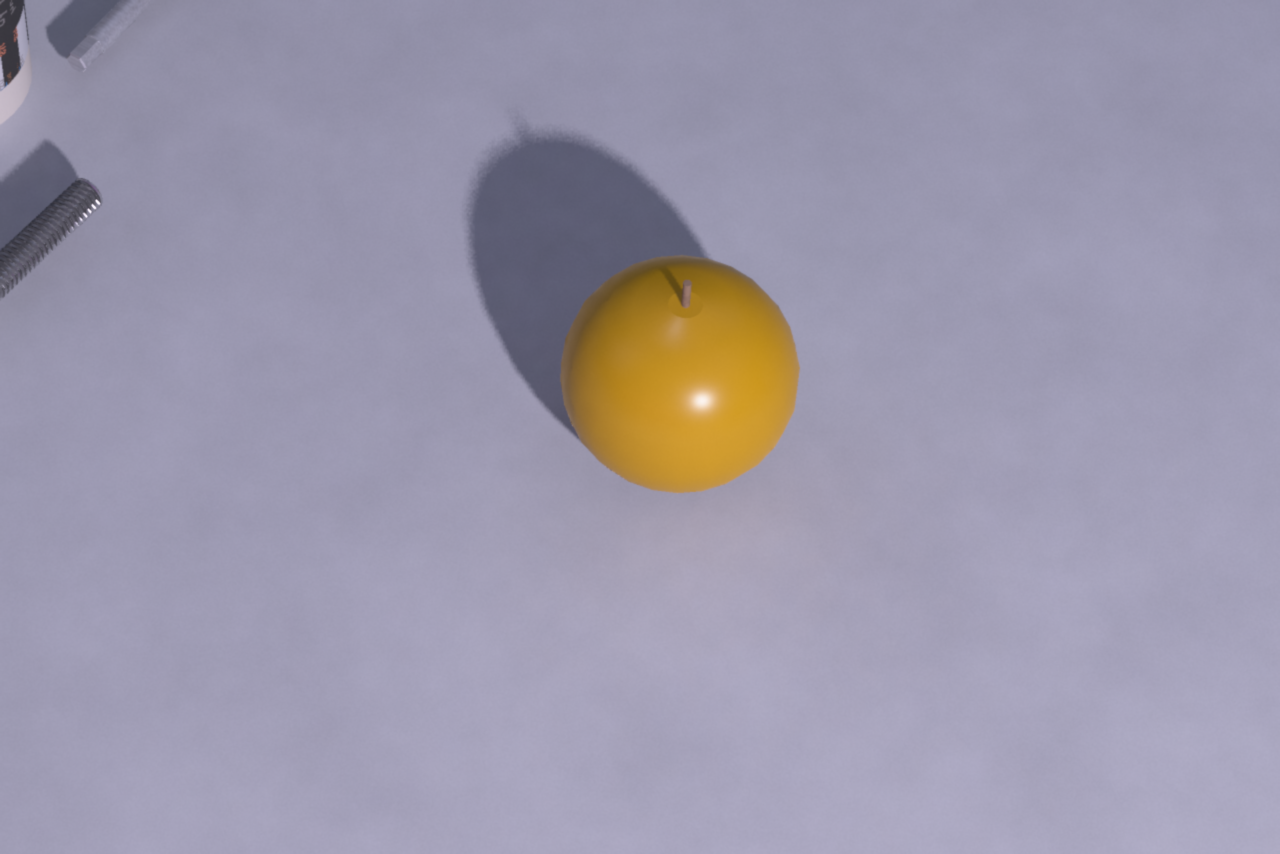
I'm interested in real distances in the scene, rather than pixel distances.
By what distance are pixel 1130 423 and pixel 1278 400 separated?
0.05 metres

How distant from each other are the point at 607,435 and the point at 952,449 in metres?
0.12

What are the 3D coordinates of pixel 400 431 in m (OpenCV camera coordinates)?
(-0.075, 0.001, 1.237)

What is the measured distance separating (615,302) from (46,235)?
0.19 metres

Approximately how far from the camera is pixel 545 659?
3.894 ft

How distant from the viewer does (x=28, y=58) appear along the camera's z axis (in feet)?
4.30

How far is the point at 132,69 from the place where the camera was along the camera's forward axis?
52.15 inches

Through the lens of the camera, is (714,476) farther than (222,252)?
No

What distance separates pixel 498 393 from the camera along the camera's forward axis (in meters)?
1.25

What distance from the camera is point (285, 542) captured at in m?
1.21

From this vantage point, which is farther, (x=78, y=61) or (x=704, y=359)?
(x=78, y=61)

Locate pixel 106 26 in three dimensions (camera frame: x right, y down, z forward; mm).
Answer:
(-178, -133, 1317)

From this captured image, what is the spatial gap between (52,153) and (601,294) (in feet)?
0.70

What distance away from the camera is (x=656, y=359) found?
3.865 ft

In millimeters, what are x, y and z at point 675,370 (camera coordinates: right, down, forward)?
(11, -17, 1177)

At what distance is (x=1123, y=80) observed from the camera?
134.0 cm

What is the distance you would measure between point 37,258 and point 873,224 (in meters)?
0.27

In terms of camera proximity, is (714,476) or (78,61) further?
(78,61)

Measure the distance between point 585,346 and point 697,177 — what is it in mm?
133

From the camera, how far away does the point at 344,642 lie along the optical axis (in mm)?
1188

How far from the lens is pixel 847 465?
123.6cm
